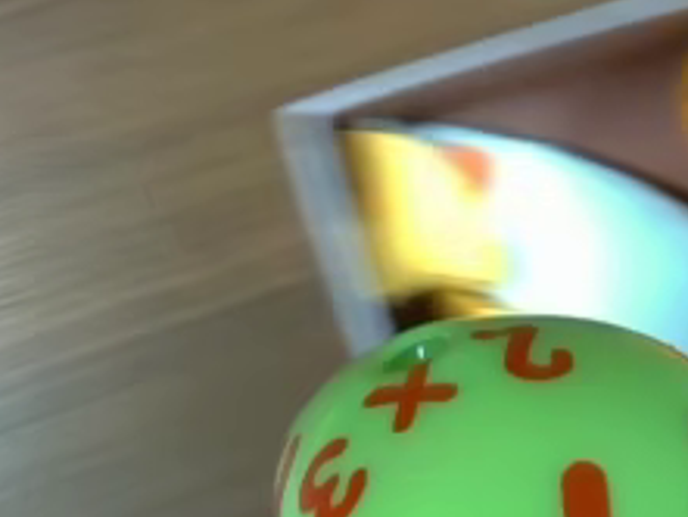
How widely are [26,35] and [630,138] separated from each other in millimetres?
192

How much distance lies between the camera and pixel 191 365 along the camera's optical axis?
329 mm

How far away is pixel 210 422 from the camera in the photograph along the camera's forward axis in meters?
0.329

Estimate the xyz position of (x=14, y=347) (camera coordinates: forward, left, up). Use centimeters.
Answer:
(32.8, 9.7, -2.7)

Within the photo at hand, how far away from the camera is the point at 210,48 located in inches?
13.06

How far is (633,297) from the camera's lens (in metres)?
0.262

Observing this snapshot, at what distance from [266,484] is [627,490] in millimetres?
268

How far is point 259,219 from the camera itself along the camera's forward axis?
13.03 inches

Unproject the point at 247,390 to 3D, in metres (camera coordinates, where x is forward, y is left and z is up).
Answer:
(0.330, 0.029, -0.042)

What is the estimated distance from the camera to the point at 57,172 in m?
0.329

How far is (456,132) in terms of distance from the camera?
0.288 metres

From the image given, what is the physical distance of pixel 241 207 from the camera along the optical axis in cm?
33.1

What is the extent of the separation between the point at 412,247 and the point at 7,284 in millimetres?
134

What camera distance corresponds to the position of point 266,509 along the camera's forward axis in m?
0.329

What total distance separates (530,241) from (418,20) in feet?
0.319

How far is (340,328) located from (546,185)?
0.088 meters

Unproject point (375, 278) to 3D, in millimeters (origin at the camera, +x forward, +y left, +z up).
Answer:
(266, -9, -5)
